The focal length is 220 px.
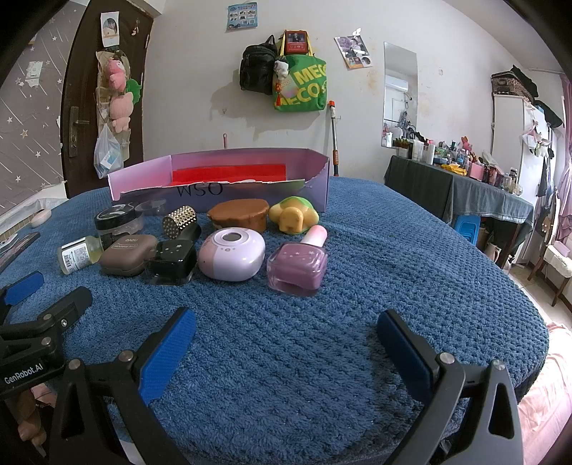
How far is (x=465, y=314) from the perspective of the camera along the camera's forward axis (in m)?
0.109

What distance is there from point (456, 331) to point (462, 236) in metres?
0.194

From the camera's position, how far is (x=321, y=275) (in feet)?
0.447

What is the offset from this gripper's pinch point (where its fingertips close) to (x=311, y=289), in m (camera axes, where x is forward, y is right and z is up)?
(0.010, 0.015, 0.010)

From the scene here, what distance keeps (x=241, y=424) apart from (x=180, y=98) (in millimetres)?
1679

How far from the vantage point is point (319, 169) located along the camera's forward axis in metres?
0.308

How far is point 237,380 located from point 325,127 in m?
1.506

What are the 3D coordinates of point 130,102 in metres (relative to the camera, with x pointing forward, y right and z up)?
(0.799, -0.895, 0.837)

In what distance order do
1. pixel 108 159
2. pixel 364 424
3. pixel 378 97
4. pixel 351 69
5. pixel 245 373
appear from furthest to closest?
pixel 378 97 → pixel 351 69 → pixel 108 159 → pixel 245 373 → pixel 364 424

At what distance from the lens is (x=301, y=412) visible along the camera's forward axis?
0.069 meters

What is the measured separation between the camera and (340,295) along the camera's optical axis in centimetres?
13.3

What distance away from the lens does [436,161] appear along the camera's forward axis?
3.831ft

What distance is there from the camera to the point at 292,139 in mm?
1324

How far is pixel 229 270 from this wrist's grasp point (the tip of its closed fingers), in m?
0.045

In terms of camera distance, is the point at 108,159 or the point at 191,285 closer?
the point at 191,285

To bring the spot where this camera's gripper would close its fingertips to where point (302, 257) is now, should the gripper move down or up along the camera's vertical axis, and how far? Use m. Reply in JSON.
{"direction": "up", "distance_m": 0.031}

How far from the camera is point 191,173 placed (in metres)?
0.427

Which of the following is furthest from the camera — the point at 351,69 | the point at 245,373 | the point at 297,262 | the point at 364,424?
the point at 351,69

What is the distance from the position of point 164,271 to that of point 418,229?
0.270m

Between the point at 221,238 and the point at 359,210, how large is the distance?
209mm

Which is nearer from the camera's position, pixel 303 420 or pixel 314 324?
pixel 303 420

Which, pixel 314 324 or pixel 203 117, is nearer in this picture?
pixel 314 324

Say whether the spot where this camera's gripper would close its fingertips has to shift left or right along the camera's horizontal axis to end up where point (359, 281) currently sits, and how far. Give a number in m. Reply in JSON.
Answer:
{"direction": "right", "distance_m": 0.050}

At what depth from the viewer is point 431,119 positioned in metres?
1.223

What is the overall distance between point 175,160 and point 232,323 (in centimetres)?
44.8

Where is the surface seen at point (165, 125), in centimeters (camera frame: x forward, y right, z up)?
(119.7, -85.8, 87.2)

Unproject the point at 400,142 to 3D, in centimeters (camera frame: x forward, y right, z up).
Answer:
(130.5, 83.1, 77.0)
